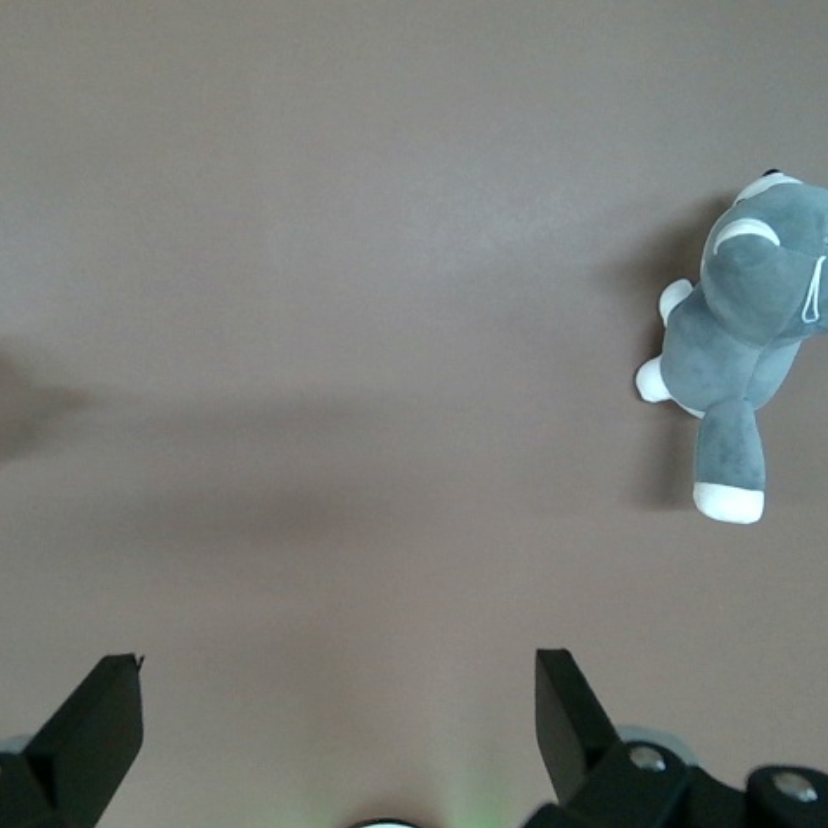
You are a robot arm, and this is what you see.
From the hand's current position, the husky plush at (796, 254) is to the right.
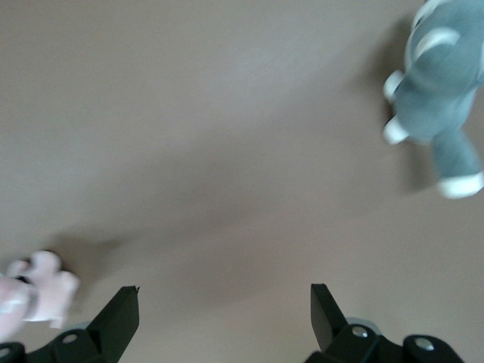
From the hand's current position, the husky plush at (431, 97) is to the right.
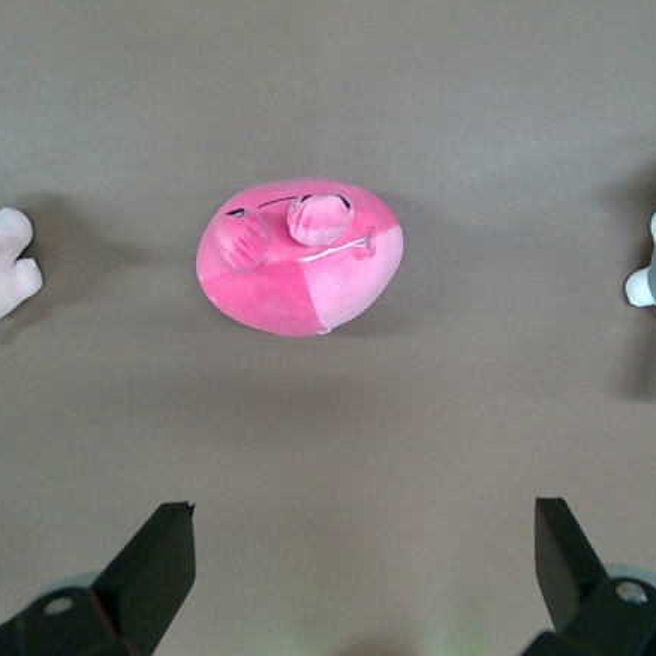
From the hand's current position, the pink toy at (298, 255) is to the left.
